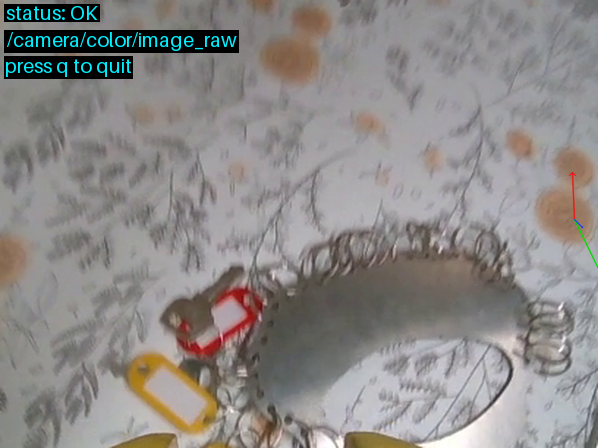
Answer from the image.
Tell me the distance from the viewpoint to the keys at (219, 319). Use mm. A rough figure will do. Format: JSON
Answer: {"estimate_mm": 294}
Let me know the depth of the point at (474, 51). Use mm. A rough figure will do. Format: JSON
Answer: {"estimate_mm": 425}
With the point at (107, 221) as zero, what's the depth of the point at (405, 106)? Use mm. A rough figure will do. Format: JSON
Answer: {"estimate_mm": 83}
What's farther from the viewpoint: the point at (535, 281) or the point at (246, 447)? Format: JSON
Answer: {"estimate": "point at (535, 281)"}
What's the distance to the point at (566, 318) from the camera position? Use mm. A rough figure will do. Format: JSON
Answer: {"estimate_mm": 342}
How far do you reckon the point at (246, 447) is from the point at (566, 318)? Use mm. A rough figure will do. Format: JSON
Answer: {"estimate_mm": 201}
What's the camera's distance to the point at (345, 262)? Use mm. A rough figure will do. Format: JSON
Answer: {"estimate_mm": 326}
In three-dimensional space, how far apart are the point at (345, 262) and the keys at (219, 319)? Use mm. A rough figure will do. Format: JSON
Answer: {"estimate_mm": 80}
